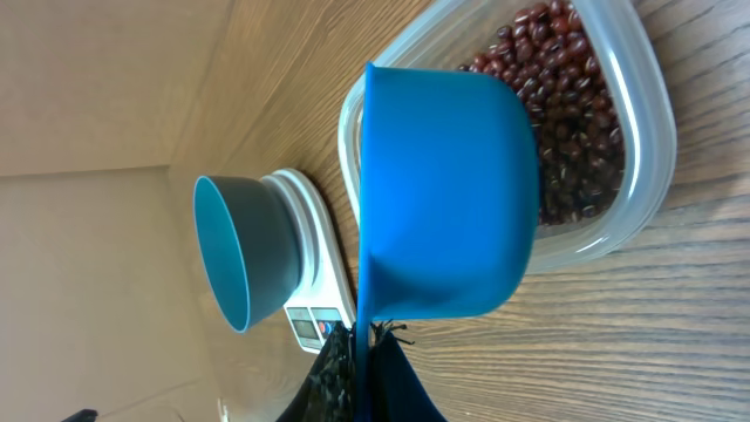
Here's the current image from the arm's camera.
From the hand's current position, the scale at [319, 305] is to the left.
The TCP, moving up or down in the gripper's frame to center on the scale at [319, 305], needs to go 19.6 cm down.
